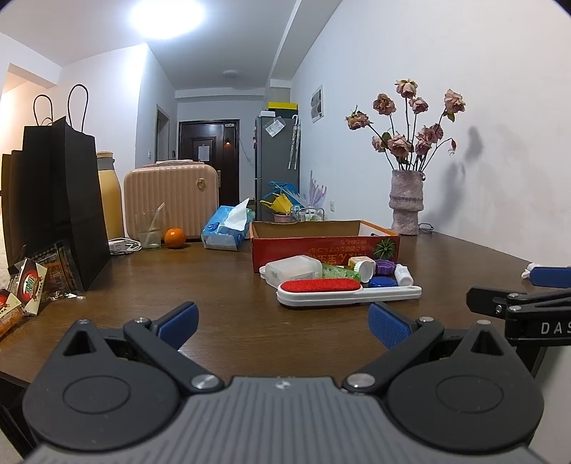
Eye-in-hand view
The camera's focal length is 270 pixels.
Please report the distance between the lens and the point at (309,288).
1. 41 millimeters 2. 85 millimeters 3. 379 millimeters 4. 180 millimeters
3. 379 millimeters
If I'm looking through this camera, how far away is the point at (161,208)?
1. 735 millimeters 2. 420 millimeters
1. 735 millimeters
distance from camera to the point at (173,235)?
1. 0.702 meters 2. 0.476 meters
1. 0.702 meters
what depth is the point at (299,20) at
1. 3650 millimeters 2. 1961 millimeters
2. 1961 millimeters
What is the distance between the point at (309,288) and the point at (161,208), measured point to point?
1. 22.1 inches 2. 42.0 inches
1. 22.1 inches
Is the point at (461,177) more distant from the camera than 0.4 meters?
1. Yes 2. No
1. Yes
